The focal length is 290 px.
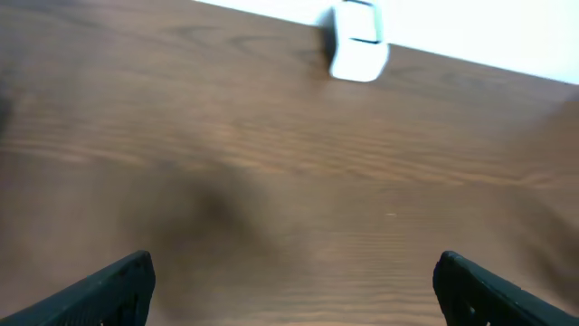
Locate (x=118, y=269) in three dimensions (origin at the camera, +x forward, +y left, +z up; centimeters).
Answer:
(8.0, 4.8, -2.9)

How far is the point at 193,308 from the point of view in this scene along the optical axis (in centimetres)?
26.1

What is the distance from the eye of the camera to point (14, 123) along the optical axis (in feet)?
1.00

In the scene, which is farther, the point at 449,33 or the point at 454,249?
the point at 449,33

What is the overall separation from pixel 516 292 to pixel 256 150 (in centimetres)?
32.7

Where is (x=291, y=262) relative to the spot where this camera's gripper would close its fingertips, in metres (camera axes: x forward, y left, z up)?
(0.215, -0.001, -0.070)

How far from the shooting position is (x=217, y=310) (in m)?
0.27

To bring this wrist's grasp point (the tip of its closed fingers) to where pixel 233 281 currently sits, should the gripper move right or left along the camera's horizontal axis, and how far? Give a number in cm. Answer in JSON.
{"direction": "left", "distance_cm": 5.5}

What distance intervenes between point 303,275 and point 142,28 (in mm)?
414

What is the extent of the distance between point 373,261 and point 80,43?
46.4cm

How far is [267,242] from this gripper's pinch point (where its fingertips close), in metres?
0.23

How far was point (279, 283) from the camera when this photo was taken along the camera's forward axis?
29.4 centimetres

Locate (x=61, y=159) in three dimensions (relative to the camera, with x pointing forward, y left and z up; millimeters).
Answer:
(298, 236, 4)

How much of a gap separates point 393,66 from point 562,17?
1.323 feet

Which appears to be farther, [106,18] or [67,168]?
[106,18]

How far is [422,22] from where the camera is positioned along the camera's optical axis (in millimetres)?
592

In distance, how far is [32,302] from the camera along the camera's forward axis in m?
0.23

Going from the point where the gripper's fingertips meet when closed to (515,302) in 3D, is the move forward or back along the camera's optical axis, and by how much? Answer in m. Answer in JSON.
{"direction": "back", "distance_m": 0.035}

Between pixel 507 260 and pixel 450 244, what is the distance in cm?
9.1

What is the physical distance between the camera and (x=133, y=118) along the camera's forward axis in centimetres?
34.9

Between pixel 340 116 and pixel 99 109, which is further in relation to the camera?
pixel 340 116

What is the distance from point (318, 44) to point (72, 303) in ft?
1.80

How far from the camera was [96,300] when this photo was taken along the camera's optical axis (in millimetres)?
71

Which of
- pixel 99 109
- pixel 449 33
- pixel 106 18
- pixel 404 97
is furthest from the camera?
pixel 449 33

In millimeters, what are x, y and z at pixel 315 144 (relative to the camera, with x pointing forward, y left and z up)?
(408, -32, 26)

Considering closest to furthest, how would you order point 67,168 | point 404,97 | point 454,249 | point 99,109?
point 67,168 < point 99,109 < point 454,249 < point 404,97

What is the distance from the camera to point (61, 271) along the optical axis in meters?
0.25
